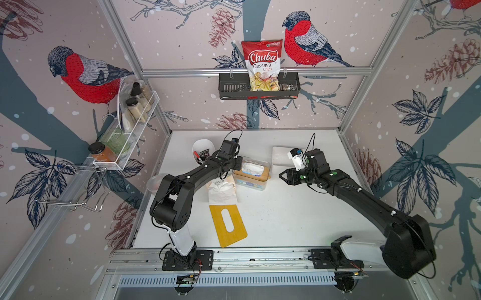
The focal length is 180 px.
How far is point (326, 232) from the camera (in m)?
0.821
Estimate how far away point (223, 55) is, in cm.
91.8
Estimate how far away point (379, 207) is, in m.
0.472
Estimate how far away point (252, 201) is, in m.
0.916
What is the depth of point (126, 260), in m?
0.757
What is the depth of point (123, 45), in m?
0.824
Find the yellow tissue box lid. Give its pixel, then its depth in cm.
(225, 238), 80.2 cm
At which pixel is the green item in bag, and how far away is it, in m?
(116, 140), 0.708 m
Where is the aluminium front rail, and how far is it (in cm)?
(119, 259), 76.3 cm
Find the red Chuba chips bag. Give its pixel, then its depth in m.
(262, 58), 0.814 m
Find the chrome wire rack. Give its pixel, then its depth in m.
(76, 186), 0.571 m
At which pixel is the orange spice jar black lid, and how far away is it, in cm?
(100, 152), 60.2 cm
